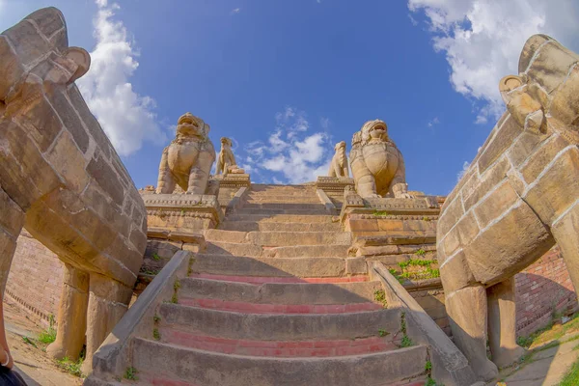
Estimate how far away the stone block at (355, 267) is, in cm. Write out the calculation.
Endpoints: (345, 266), (367, 266)
Actual size ~ 28.0 cm
Size in the image = 367 - 345 = 22 px
Focal length ~ 340 px
Depth = focal length * actual size / size in the image = 340 * 28.0 / 22 = 432.7 cm
